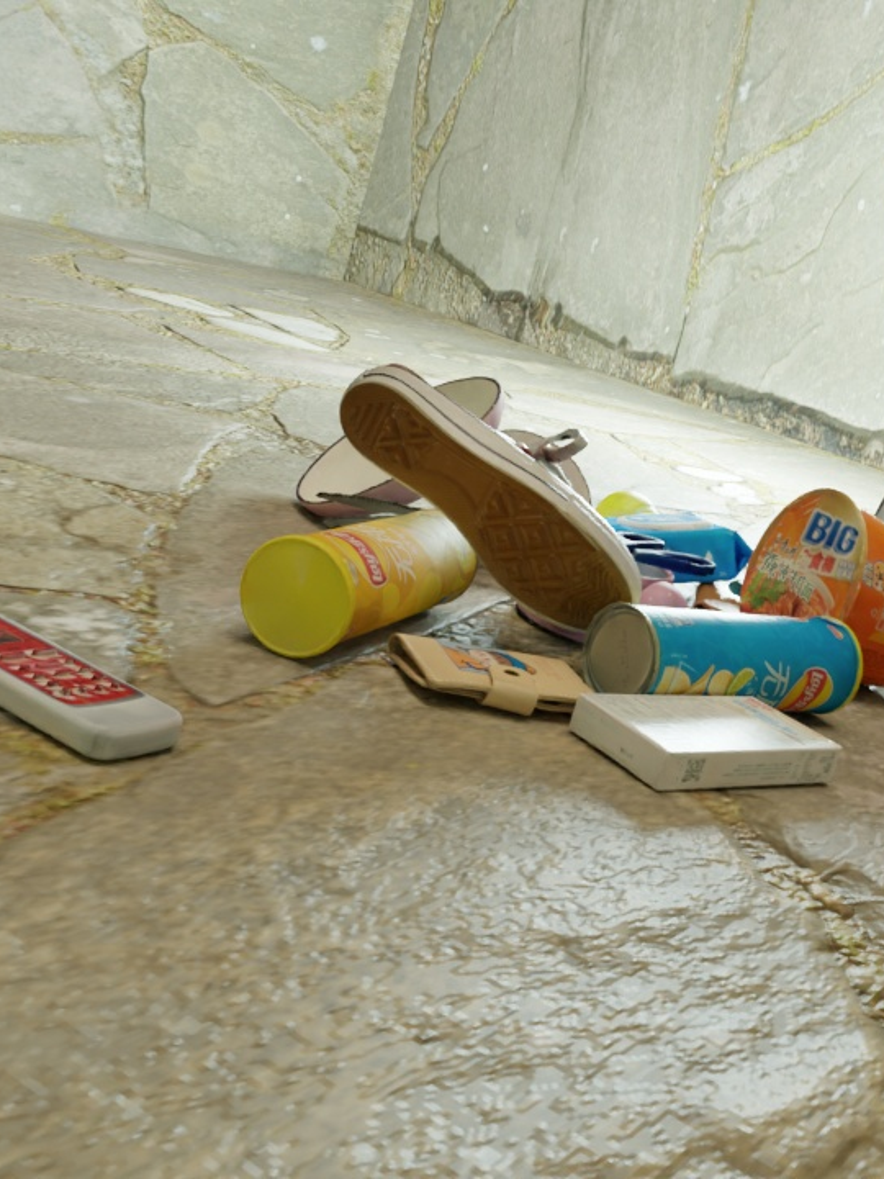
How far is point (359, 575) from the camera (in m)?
0.92
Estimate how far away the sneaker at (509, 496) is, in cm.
101.0
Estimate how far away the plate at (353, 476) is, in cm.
125.2
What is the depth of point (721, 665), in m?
0.98
